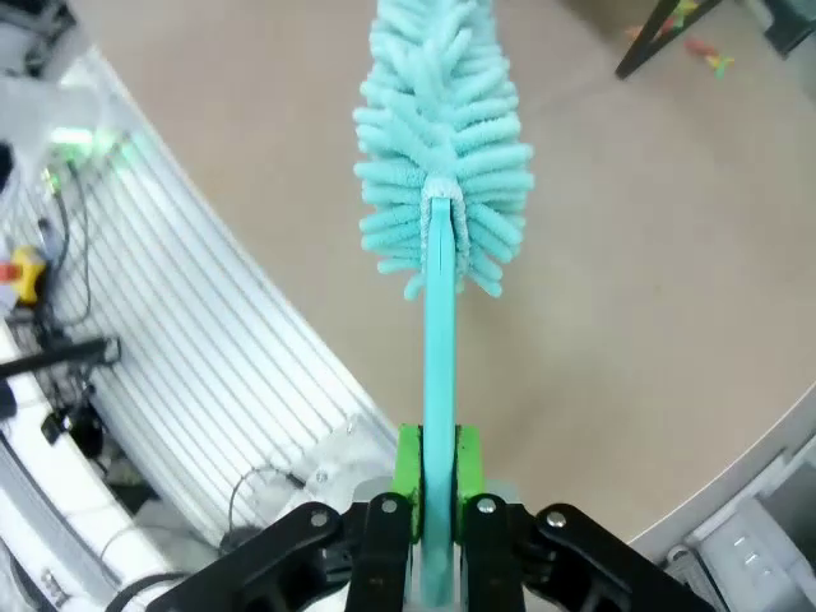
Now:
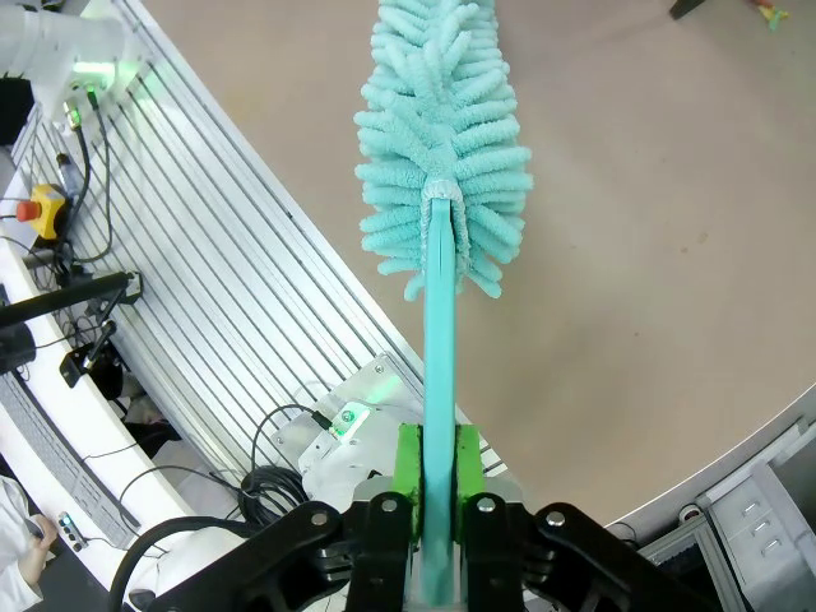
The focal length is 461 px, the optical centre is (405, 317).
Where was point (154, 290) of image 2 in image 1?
[132, 354]
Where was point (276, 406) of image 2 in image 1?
[251, 468]
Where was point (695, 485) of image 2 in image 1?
[682, 523]
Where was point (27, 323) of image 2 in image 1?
[8, 381]
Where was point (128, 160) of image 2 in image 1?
[106, 226]
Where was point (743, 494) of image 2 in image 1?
[732, 529]
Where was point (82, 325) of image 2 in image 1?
[62, 387]
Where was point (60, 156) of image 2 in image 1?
[41, 220]
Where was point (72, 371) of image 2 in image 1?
[52, 430]
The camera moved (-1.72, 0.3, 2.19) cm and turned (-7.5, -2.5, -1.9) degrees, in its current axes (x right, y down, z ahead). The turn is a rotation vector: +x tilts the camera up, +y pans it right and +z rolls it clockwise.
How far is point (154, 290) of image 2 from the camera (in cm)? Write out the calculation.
Match in image 1: (132, 354)
Lens distortion: too large to triangulate
Estimated depth ≈ 66.4 cm
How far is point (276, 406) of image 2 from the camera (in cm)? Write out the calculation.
Match in image 1: (251, 468)
Lens distortion: too large to triangulate
Estimated depth ≈ 66.6 cm
